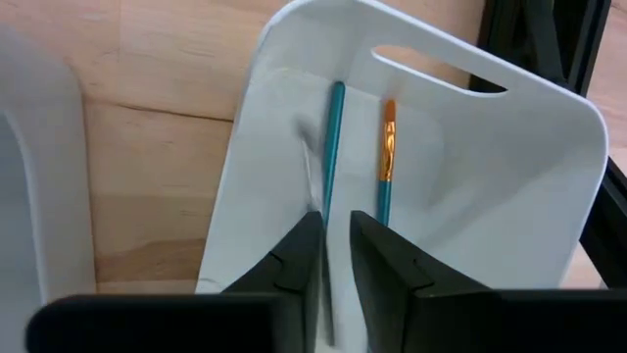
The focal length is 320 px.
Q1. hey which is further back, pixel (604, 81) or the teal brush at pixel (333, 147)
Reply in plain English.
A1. That would be pixel (604, 81).

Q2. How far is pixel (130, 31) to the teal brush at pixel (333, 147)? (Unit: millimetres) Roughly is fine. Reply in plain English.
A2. Somewhere around 105 mm.

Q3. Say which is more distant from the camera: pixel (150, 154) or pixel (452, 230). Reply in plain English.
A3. I'd go with pixel (452, 230).

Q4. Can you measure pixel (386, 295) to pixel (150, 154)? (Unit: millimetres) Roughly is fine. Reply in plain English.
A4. Best guess: 124 mm.

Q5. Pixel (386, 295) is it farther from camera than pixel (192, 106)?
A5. no

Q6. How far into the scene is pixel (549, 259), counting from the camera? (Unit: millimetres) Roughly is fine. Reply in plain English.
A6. Pixel (549, 259) sits about 132 mm away.

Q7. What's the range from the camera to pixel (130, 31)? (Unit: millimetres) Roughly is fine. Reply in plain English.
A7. That's 137 mm.

